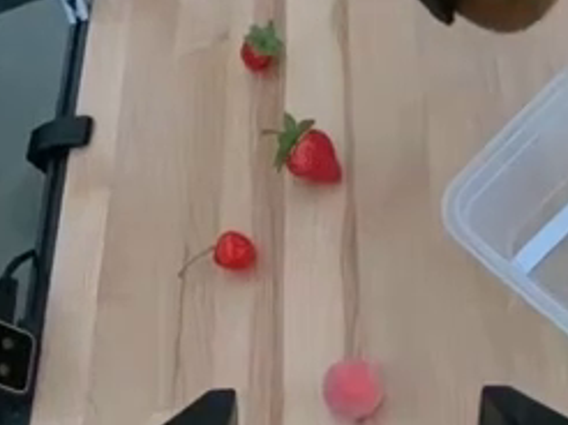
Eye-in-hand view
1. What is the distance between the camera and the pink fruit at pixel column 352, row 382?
Estimated at 39 cm.
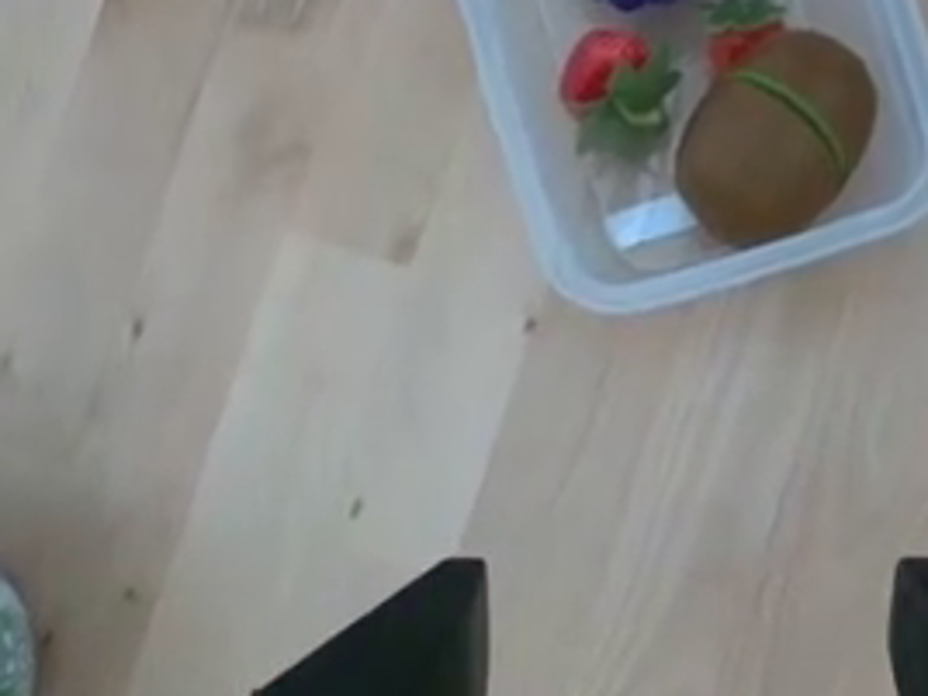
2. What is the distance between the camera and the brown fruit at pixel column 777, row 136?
Estimated at 32 cm.
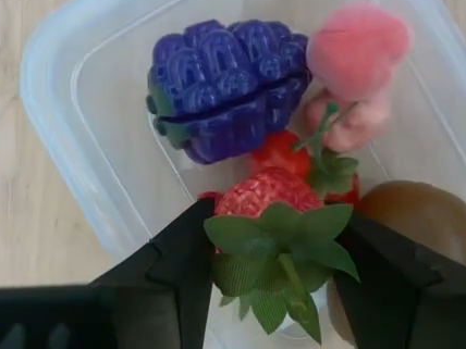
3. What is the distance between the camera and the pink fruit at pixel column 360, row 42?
Estimated at 11 cm.
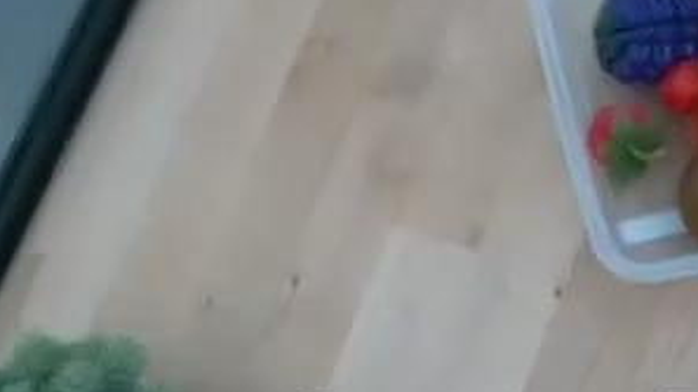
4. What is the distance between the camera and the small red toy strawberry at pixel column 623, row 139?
Estimated at 36 cm.
